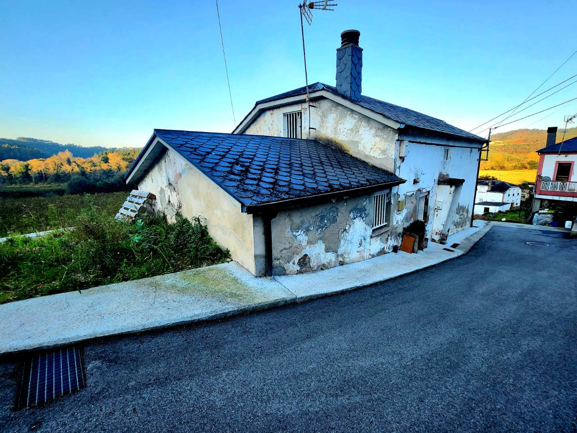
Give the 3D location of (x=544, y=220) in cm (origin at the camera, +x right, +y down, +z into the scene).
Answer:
(1746, 21, 1511)

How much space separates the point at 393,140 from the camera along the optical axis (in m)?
7.05

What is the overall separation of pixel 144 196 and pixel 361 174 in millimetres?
7539

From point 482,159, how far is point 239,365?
17.4 metres

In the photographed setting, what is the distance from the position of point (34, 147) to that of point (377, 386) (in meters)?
64.3

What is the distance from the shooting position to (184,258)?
5505 millimetres

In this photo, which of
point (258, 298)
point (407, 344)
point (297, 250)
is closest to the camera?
point (407, 344)

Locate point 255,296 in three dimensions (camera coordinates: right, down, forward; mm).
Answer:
(-568, 1409, 4157)

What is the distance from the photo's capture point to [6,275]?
14.6 ft

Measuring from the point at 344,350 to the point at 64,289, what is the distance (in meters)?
4.79

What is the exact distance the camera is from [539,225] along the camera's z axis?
14.8 meters

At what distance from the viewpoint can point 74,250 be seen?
514 cm

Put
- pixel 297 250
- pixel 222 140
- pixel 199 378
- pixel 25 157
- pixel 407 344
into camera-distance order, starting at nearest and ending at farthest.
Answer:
pixel 199 378 < pixel 407 344 < pixel 297 250 < pixel 222 140 < pixel 25 157

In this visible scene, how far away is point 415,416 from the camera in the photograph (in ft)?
7.29

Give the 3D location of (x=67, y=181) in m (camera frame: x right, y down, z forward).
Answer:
(-28.17, -4.57, 30.48)

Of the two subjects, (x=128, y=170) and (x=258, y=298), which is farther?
(x=128, y=170)

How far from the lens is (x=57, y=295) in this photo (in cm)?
400

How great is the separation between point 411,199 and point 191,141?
7.65 m

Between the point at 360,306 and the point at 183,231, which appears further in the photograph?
the point at 183,231

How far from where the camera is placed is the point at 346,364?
2847mm

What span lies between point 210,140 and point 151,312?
4751mm

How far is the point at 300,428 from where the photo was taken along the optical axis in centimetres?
211

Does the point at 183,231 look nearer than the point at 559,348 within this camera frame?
No
